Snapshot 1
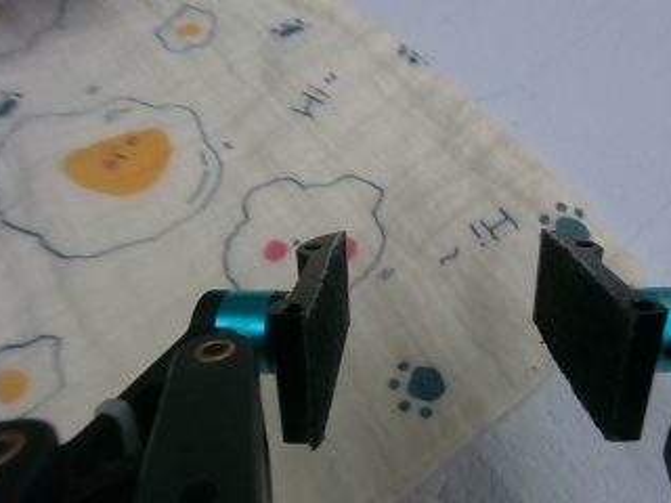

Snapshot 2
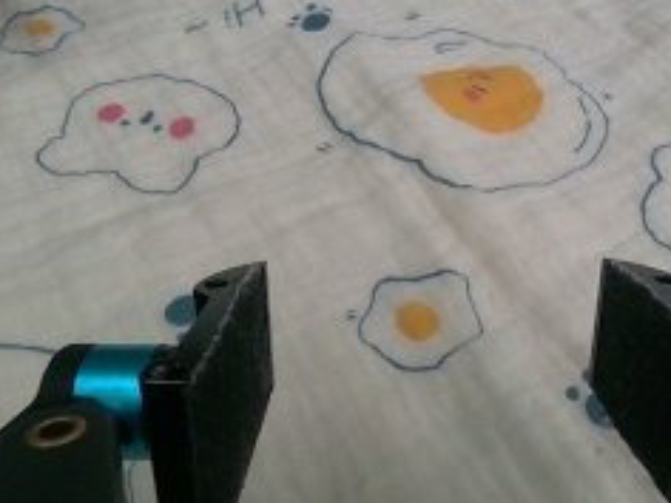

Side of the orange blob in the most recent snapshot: right.
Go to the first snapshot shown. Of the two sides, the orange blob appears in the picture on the left.
